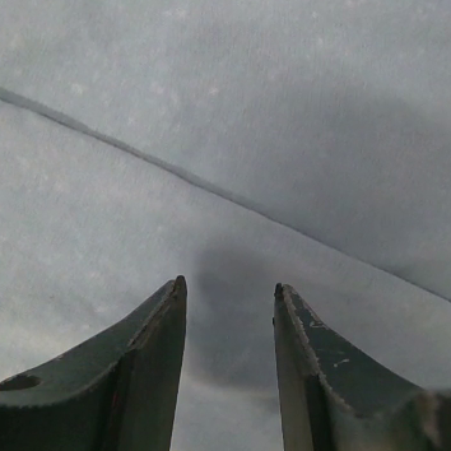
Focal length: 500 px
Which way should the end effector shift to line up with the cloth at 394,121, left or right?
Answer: The cloth at 394,121? right.
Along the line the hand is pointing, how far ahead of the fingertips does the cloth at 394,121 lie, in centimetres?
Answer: Approximately 4.8 centimetres.
